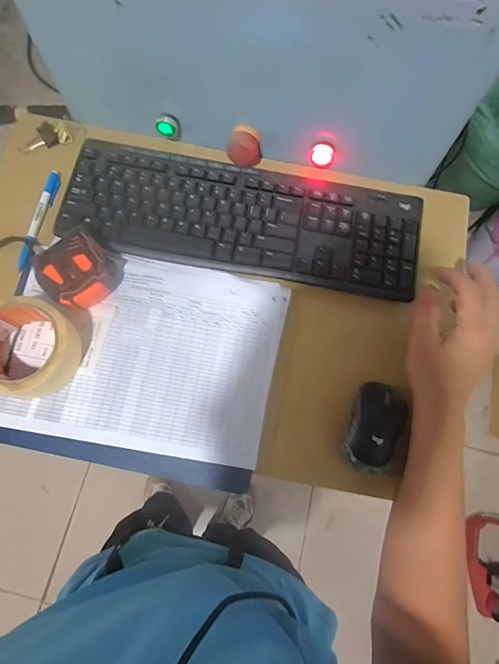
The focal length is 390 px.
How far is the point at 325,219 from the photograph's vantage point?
0.478 metres

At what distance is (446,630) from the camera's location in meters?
0.335

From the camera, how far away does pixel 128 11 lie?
0.386m

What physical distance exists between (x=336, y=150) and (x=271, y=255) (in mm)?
159

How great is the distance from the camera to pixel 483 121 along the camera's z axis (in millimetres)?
1420

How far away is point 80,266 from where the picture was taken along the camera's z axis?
1.387 feet

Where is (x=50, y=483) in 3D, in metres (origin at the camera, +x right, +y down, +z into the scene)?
(-0.743, 0.569, 1.444)

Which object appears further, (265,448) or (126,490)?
(126,490)

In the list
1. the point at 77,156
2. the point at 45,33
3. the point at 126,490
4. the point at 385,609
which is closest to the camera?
the point at 385,609

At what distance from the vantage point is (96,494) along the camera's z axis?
1.434 m

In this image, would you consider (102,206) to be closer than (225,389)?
No

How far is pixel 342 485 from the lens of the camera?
40.9 cm

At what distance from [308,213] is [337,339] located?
157 mm

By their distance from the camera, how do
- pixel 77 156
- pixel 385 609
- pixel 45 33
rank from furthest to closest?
pixel 77 156, pixel 45 33, pixel 385 609

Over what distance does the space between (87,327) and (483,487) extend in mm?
1620

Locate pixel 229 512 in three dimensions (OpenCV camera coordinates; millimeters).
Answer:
(-70, 627, 1335)

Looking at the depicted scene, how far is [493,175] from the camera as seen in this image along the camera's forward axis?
154.1 centimetres

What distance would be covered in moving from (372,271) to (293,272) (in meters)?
0.092

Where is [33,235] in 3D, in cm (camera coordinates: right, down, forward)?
(-26.6, -11.8, 48.4)

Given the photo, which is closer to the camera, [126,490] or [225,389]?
[225,389]

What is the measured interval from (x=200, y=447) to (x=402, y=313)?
26.8 cm

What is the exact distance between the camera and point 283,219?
478mm
